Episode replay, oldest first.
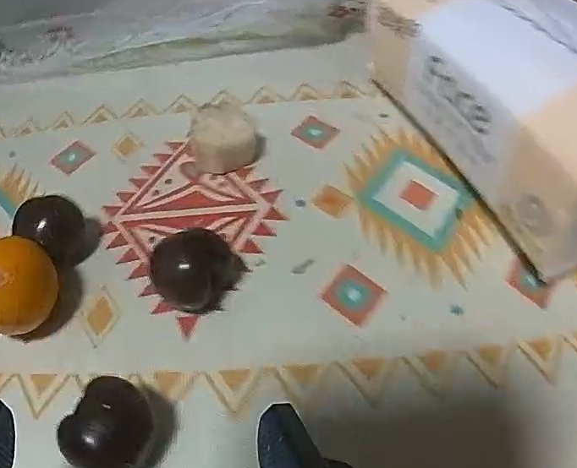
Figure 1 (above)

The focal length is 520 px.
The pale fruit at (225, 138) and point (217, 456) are 12 cm apart.
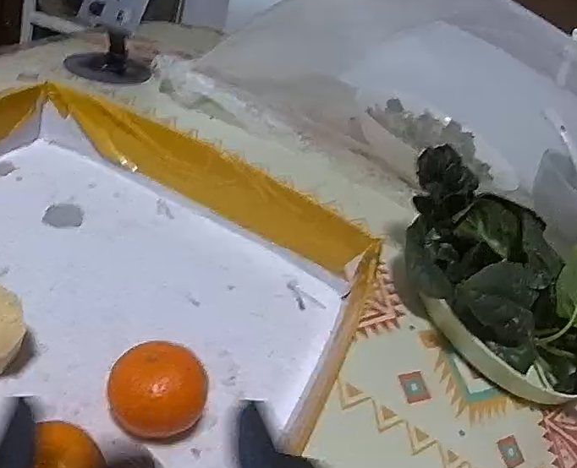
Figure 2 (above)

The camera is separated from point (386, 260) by 35 cm.
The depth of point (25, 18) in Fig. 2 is 135 cm.
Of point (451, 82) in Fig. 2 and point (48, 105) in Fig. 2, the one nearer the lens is point (48, 105) in Fig. 2.
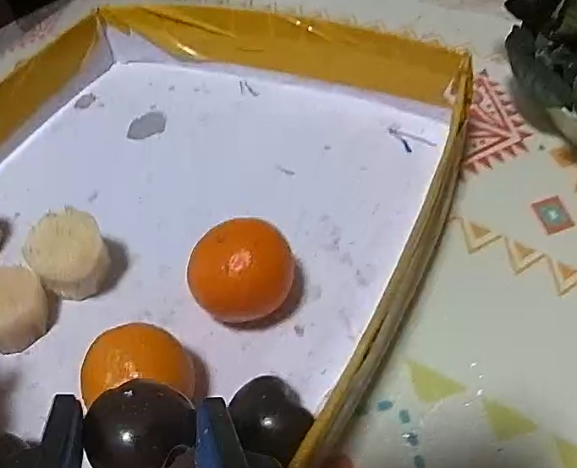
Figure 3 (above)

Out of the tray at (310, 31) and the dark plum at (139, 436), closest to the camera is the dark plum.
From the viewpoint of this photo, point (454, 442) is 15 cm away.
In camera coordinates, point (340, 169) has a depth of 23 cm.
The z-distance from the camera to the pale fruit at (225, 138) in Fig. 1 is 21 cm.
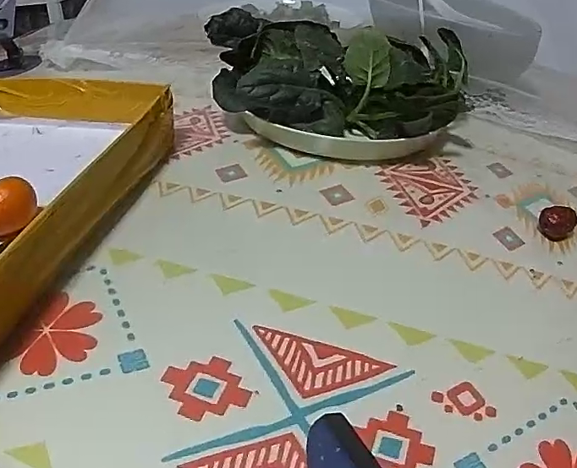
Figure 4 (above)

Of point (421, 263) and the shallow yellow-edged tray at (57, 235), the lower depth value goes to the shallow yellow-edged tray at (57, 235).
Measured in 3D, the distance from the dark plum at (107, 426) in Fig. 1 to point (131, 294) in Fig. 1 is 6 cm.
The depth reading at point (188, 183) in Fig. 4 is 33 cm.
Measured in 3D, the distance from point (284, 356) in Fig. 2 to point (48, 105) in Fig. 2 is 21 cm.
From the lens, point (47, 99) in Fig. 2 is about 30 cm away.
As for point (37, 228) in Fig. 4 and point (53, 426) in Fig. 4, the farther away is point (37, 228) in Fig. 4.
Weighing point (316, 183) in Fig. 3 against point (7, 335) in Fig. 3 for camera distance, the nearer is point (7, 335) in Fig. 3.
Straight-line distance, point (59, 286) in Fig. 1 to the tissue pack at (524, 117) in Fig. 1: 18 cm.
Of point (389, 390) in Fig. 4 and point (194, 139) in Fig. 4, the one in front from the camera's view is point (389, 390) in Fig. 4.
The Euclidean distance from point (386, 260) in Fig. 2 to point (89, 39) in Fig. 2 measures 39 cm.
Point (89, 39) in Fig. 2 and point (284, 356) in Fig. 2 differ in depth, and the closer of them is point (284, 356) in Fig. 2.
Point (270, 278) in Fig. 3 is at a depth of 17 cm.
